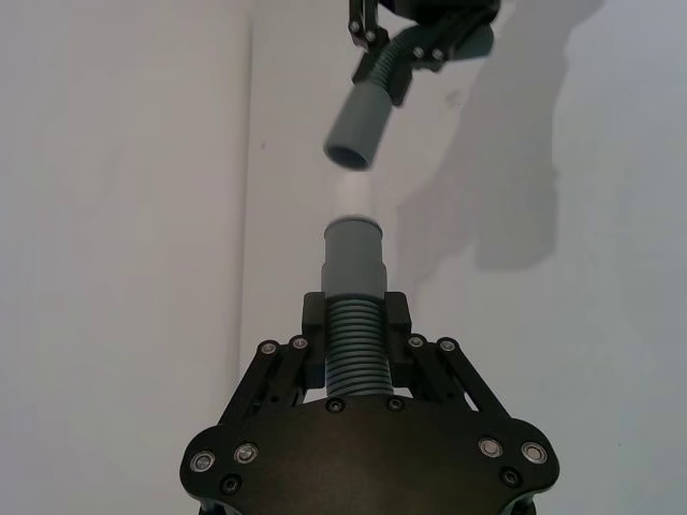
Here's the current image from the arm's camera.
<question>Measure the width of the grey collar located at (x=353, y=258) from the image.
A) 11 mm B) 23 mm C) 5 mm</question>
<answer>B) 23 mm</answer>
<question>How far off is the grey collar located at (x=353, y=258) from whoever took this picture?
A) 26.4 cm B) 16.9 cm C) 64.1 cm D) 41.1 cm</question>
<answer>B) 16.9 cm</answer>
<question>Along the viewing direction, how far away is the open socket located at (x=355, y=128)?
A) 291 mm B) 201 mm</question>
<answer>B) 201 mm</answer>
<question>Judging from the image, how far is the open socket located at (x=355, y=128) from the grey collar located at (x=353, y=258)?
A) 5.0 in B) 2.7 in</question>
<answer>B) 2.7 in</answer>
